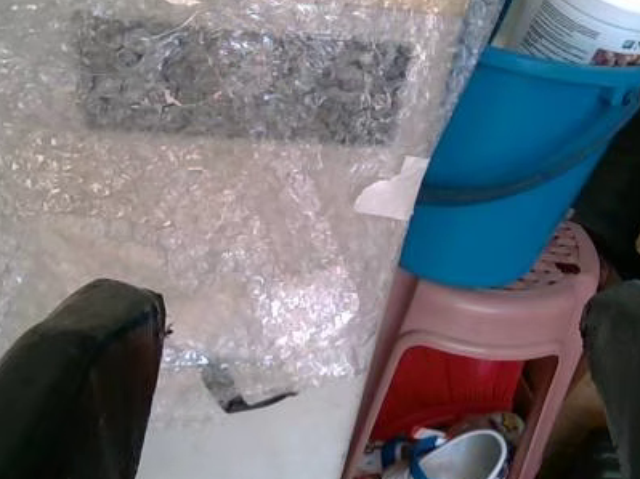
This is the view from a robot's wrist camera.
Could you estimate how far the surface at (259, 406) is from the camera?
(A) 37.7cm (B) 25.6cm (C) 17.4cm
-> (A) 37.7cm
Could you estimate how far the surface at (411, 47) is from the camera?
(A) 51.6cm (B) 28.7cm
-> (B) 28.7cm
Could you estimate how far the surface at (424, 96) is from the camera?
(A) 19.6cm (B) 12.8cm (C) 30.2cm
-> (C) 30.2cm
